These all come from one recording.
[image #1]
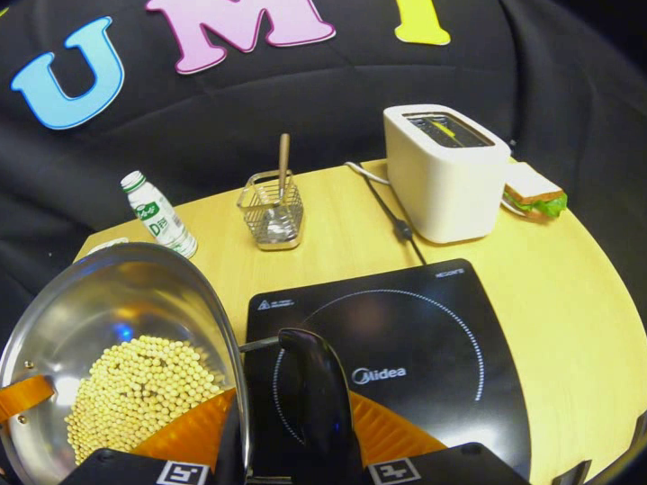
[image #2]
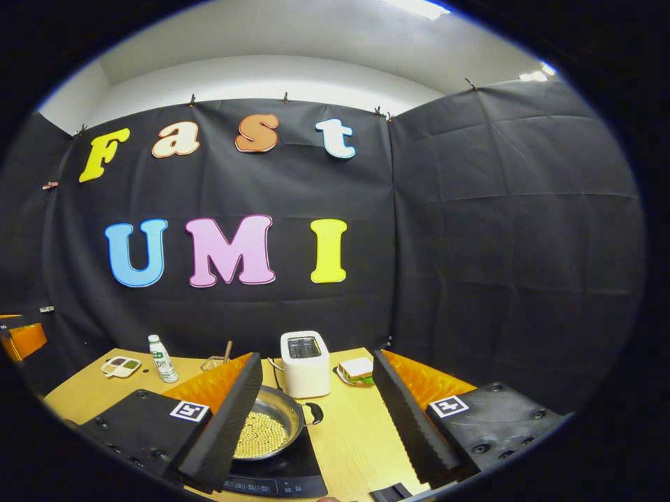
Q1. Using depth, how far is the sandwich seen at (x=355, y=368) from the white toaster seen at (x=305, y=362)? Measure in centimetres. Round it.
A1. About 20 centimetres

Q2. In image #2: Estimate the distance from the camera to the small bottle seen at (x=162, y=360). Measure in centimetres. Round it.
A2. About 47 centimetres

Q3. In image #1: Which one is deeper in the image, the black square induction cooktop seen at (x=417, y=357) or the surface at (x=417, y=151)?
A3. The surface at (x=417, y=151)

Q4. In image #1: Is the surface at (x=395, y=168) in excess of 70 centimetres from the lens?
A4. Nope

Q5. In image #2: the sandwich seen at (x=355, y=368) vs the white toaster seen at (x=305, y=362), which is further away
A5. The sandwich

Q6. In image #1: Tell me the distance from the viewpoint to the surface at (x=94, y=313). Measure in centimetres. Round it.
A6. About 19 centimetres

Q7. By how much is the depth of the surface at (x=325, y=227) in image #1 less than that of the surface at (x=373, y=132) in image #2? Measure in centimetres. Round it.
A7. 73 centimetres

